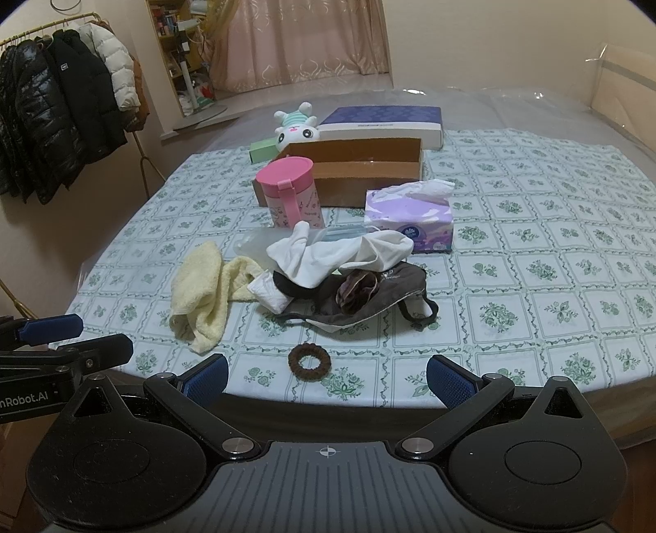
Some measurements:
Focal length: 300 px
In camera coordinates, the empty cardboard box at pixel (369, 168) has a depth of 68.4 cm.
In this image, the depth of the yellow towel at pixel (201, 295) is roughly 40.0 cm.
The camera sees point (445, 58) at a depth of 115.0 cm.
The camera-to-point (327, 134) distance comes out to 78.2 cm.
